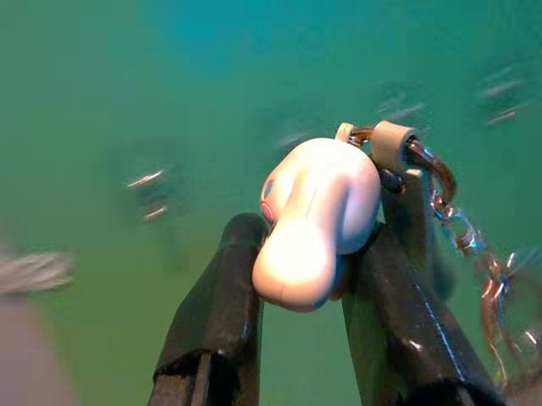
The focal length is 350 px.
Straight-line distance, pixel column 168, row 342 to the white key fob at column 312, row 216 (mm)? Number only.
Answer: 37
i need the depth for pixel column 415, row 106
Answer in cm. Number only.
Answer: 29
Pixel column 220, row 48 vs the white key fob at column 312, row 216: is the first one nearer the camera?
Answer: nope
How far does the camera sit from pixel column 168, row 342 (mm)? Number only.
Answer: 63
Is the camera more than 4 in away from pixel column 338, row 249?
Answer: nope
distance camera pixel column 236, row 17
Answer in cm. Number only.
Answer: 24
